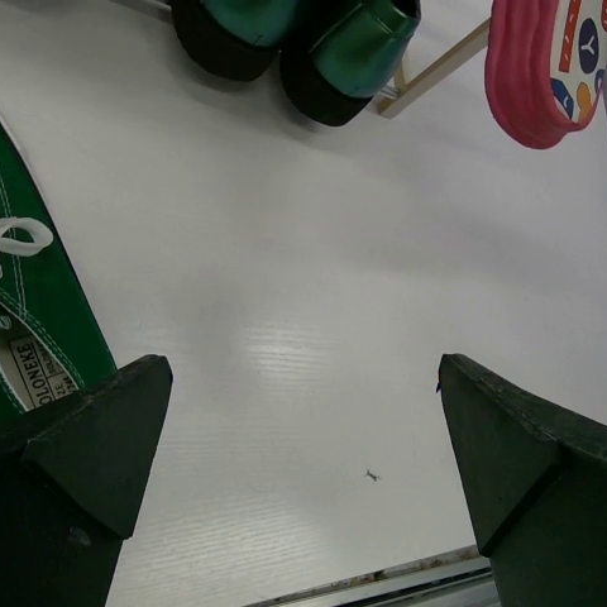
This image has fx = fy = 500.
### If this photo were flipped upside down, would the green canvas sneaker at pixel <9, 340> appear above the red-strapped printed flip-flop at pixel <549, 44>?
yes

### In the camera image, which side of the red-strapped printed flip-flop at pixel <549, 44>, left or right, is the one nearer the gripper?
left

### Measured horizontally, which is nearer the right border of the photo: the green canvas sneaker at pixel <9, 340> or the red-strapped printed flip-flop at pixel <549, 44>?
the red-strapped printed flip-flop

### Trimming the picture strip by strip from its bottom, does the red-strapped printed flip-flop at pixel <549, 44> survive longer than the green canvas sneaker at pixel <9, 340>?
yes

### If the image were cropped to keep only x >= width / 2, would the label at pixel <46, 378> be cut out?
yes

